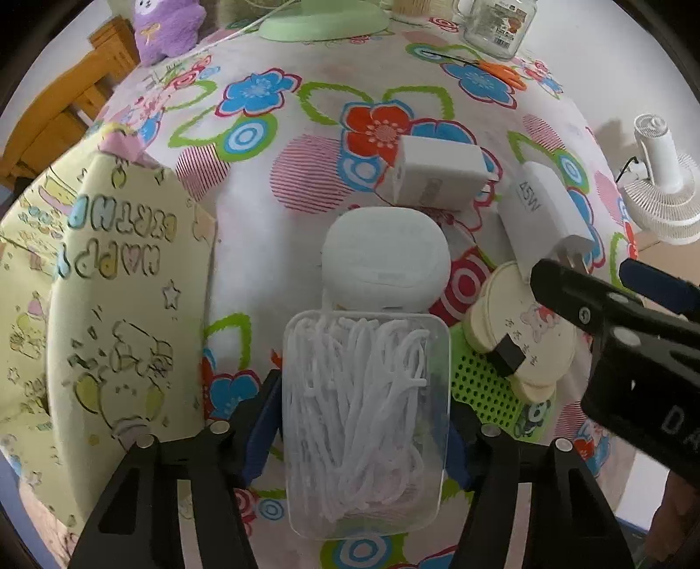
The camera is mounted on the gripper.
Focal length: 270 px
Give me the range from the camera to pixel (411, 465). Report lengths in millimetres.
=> Pixel (411, 465) sits about 85 mm away.
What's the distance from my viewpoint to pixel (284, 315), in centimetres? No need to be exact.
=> 14 cm from the camera.
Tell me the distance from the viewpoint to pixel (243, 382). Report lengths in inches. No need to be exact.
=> Maybe 5 in.
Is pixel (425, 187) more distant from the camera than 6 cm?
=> yes
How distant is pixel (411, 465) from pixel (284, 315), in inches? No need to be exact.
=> Around 4 in, point to point.
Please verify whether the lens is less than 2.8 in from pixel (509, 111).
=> no
